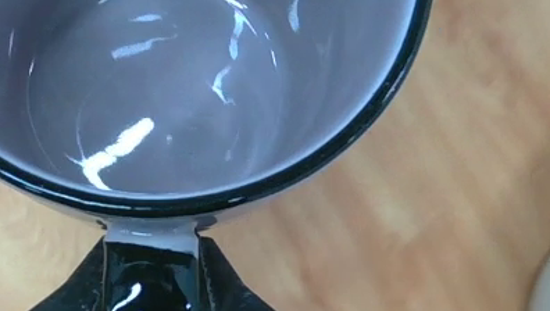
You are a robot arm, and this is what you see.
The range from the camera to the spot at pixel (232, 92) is 0.16 m.
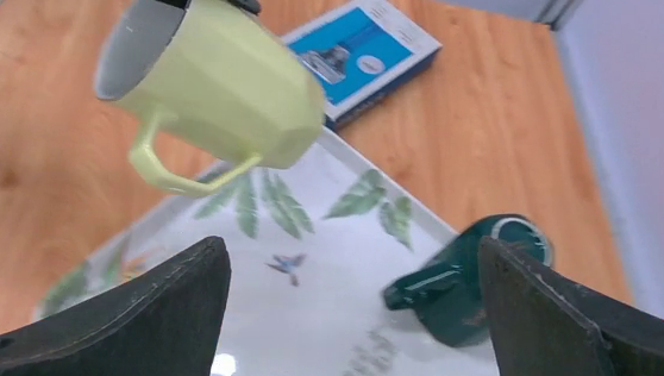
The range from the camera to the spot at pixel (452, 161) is 0.55 m.
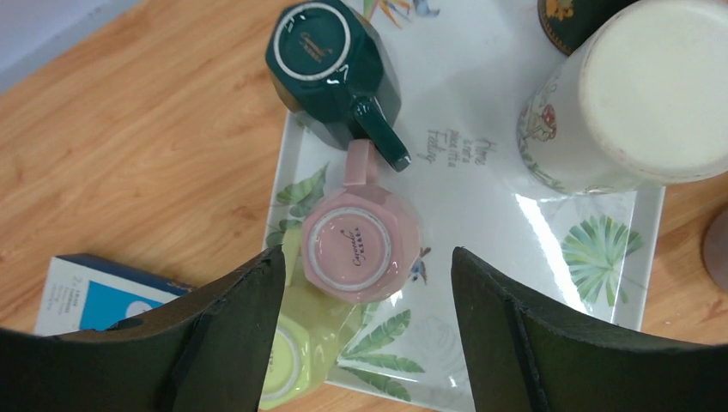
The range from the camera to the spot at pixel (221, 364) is 0.08 m.
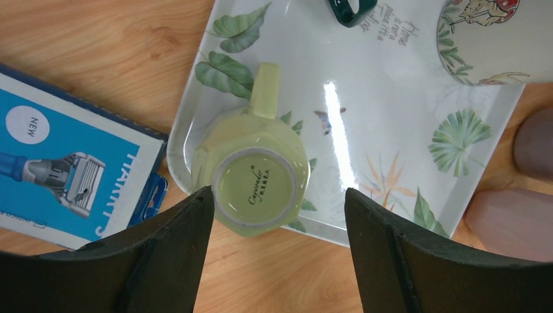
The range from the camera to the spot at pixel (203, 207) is 0.12 m.
